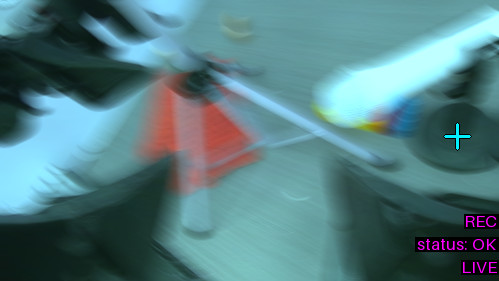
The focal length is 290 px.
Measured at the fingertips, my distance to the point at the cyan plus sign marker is four hundred one millimetres.
